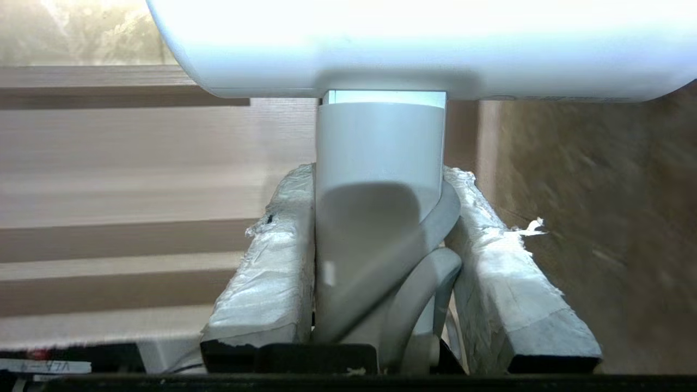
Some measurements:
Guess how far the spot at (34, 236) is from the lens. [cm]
42.2 cm
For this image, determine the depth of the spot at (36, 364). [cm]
49.6 cm
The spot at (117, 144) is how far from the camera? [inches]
16.2 in
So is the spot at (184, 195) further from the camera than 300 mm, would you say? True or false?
true
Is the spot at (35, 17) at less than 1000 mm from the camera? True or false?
true
